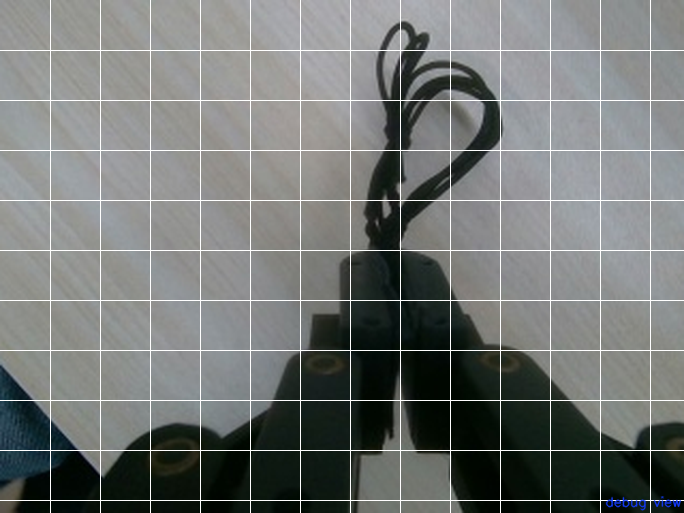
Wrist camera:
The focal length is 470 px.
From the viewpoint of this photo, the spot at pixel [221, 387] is 0.152 meters away.
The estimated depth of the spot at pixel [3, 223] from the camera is 0.150 meters.
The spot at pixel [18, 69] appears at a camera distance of 0.142 meters.
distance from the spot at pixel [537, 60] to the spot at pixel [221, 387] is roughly 0.138 meters
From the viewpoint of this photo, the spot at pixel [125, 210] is 0.146 meters away.
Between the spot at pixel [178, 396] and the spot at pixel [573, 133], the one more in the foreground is the spot at pixel [573, 133].
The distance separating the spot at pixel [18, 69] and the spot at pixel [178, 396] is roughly 0.114 meters.
